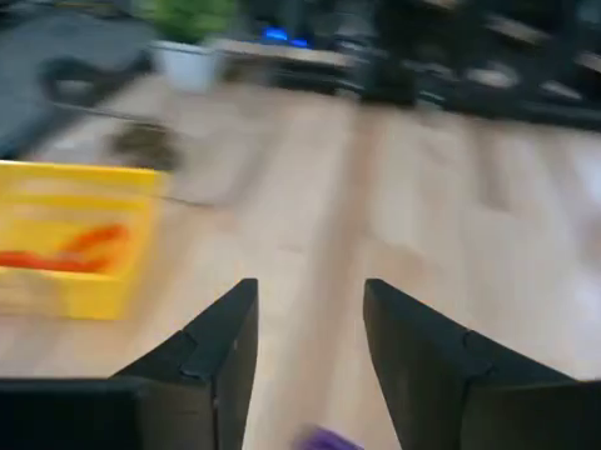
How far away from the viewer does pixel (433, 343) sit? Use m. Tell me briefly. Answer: Looks like 0.071 m.
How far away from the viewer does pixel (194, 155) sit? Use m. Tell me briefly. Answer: Looks like 0.429 m.
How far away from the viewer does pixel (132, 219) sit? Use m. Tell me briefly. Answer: Looks like 0.317 m.
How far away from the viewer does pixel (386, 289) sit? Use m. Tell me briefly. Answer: Looks like 0.100 m.
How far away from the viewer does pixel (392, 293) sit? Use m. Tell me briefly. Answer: Looks like 0.096 m.
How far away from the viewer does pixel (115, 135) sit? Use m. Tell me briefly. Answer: Looks like 0.450 m.
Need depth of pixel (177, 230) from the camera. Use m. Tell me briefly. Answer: Somewhere near 0.339 m.
